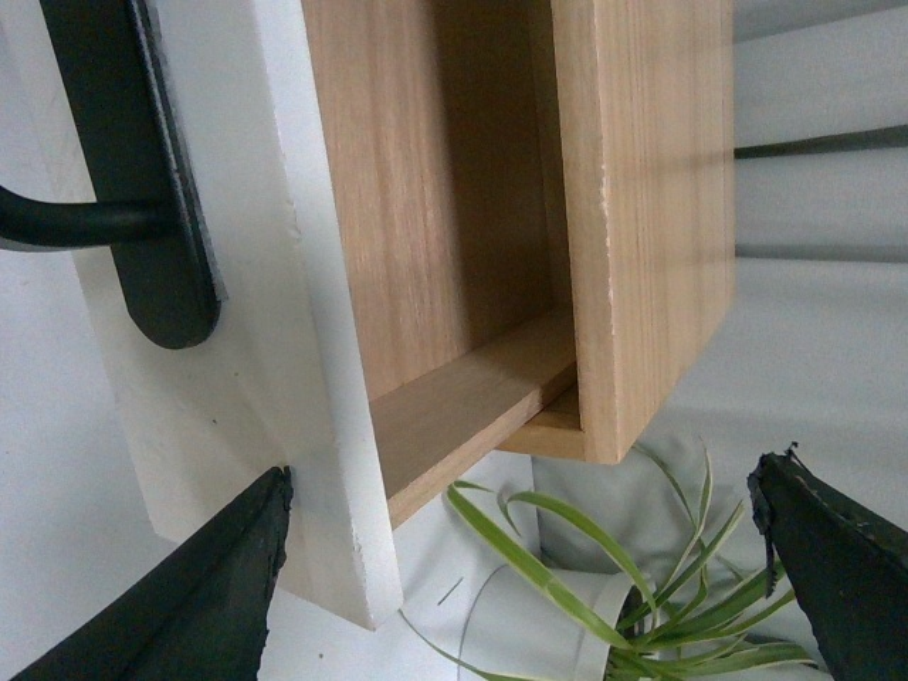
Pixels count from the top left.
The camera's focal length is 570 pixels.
How far are you from the potted plant @ column 606, row 646? Measure from the fingertips. Measure in centimetres.
37.7 cm.
